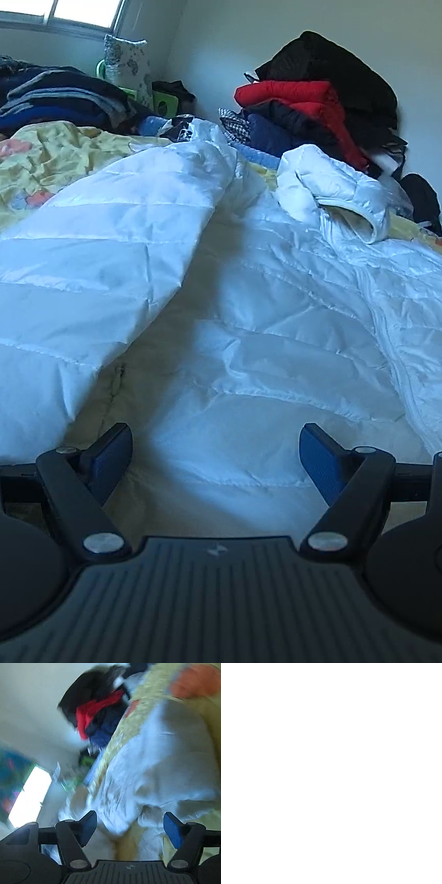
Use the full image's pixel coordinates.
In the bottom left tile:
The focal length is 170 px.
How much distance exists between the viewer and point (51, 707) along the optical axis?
243.1 cm

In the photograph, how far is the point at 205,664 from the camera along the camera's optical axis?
0.21 meters

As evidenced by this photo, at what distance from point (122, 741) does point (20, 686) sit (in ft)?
8.34

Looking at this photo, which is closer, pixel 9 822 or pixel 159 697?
pixel 159 697

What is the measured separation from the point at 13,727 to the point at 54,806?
71.07 inches

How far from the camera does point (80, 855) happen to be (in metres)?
0.07

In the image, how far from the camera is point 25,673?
2003mm

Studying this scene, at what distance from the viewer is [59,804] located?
2546 millimetres

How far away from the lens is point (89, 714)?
1.59 metres

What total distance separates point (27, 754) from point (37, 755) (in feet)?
0.61

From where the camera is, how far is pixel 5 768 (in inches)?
96.71

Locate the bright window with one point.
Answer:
[28,792]

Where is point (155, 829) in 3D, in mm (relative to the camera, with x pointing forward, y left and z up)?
(195, -54, -69)

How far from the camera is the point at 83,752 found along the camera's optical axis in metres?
2.87

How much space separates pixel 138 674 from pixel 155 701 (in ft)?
4.33

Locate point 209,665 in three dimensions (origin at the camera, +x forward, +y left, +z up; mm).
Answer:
(197, -150, 174)

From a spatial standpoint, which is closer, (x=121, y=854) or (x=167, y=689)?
(x=121, y=854)
